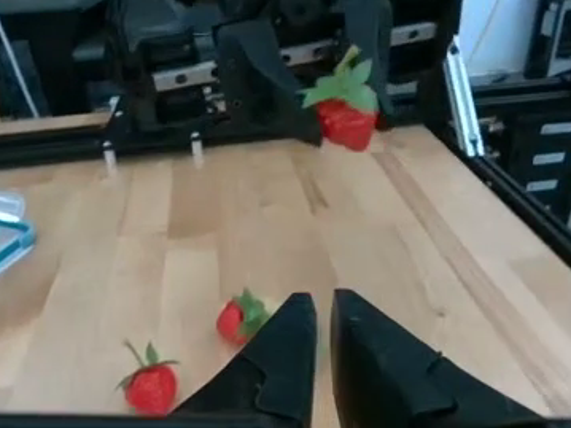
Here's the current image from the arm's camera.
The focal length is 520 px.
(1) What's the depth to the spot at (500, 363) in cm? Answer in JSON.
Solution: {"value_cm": 33.5}
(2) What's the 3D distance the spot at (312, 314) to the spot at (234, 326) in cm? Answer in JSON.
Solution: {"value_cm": 26.2}
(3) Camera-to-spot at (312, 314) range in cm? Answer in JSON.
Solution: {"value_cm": 9.3}
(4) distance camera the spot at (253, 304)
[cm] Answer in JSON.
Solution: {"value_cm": 35.2}
